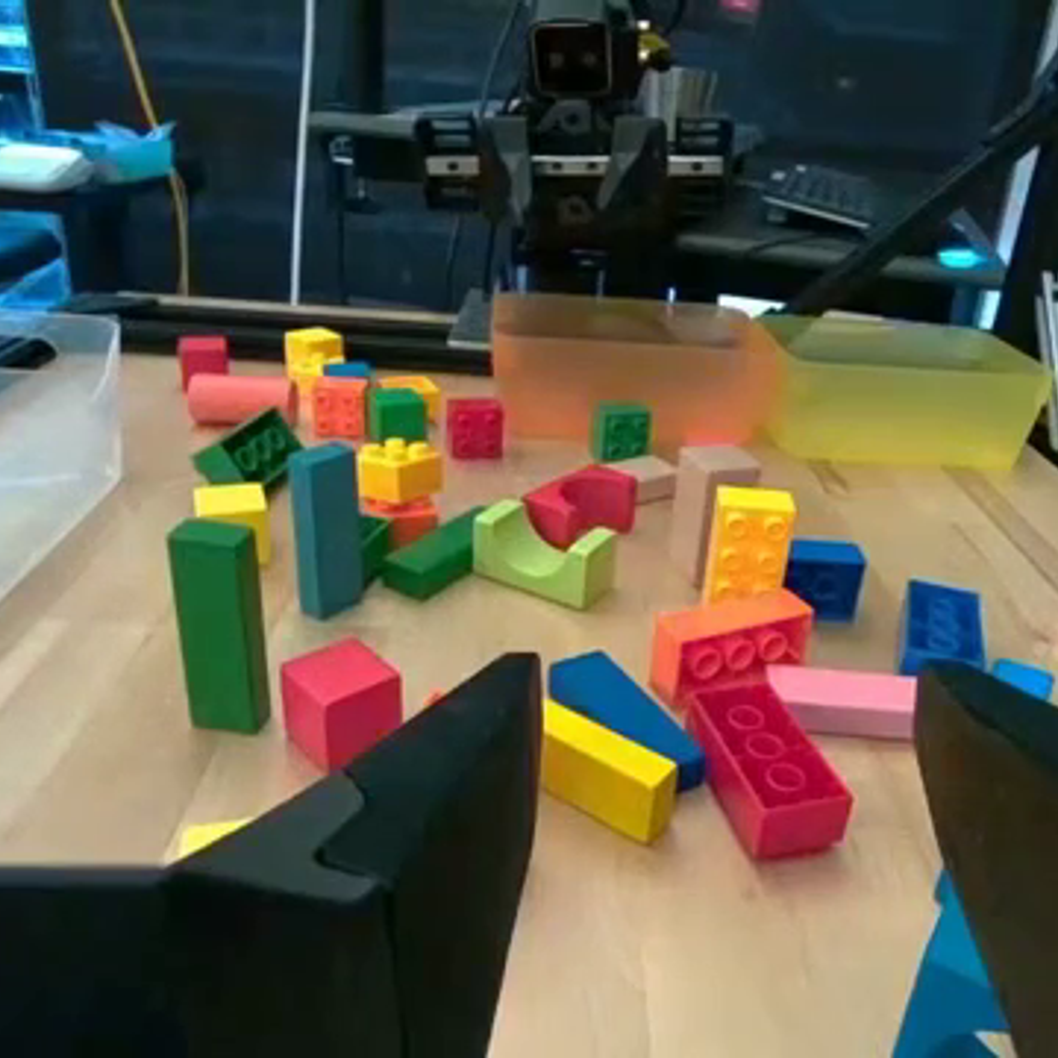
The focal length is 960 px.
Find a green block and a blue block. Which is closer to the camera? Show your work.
Green block: pixel (210, 545), depth ≈ 30.7 cm
Blue block: pixel (589, 686), depth ≈ 35.7 cm
Compare the depths: 30.7 < 35.7
Closer: green block
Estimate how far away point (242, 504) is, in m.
0.435
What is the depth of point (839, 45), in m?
3.156
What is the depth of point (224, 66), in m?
2.713
